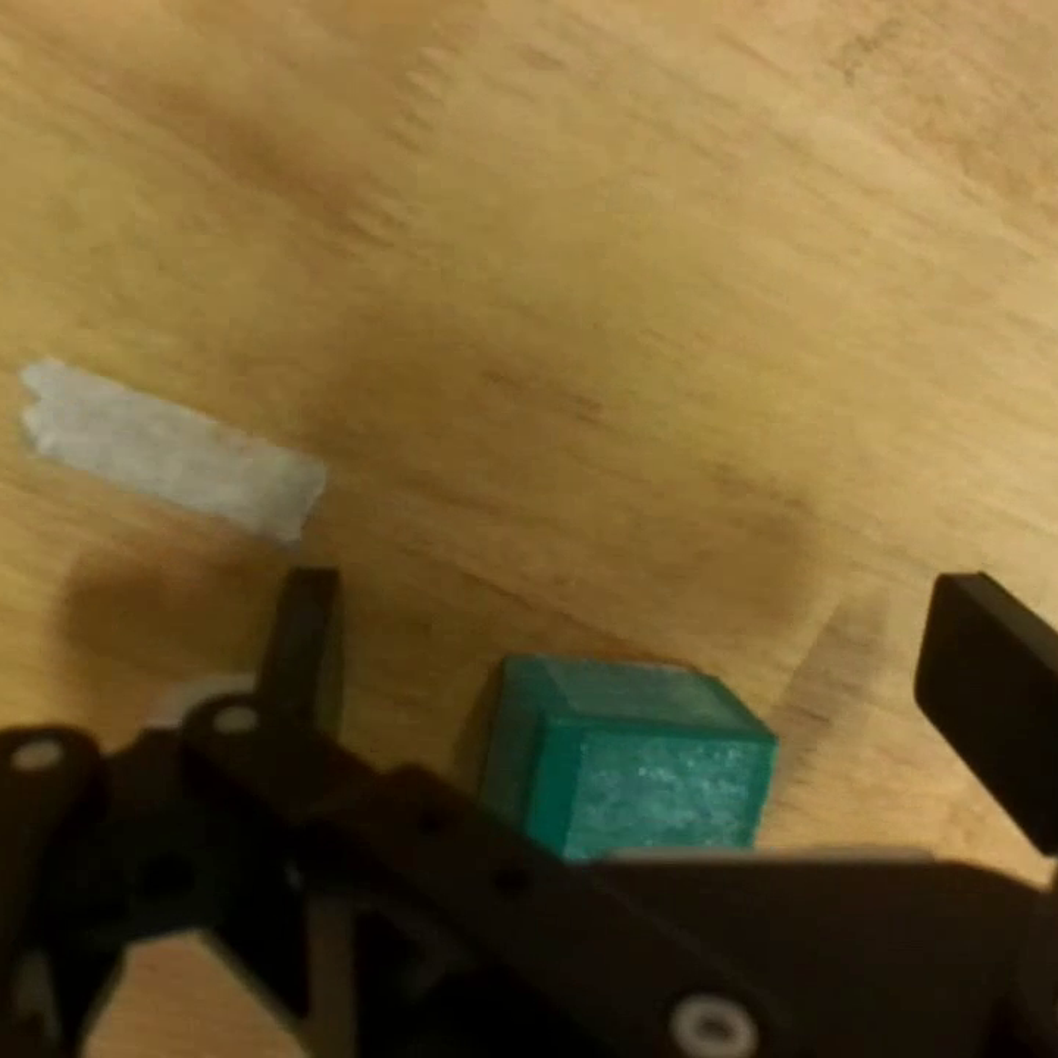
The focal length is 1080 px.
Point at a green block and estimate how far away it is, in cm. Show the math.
Position in the image: (647, 756)
Opposite edges: (483, 750), (771, 778)
Size in pixels = √((771 - 483)² + (778 - 750)²) = 289 px
True size ≈ 4.3 cm
Depth = focal length · true size / size in pixels = 1080 · 4.3 / 289 = 16.1 cm
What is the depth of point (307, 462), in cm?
15.5
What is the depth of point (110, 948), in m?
0.112
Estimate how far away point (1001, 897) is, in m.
0.091
